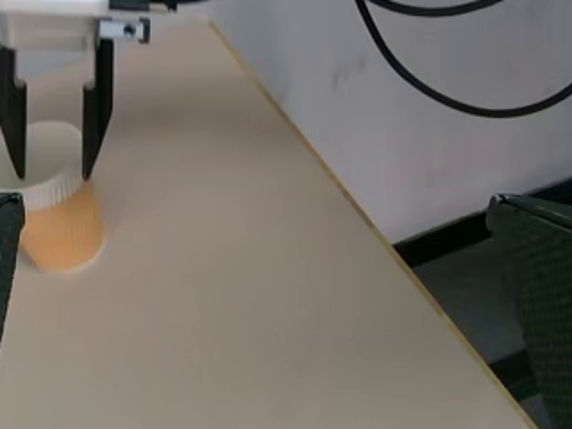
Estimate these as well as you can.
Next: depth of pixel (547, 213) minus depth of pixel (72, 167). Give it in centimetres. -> -31.5
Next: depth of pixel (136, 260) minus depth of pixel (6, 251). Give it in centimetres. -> 35.9
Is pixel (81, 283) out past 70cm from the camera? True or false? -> false
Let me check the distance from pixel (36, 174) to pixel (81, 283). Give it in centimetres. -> 7.5
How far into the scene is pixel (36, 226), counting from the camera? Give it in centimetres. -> 42.3
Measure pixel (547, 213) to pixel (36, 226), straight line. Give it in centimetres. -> 37.7
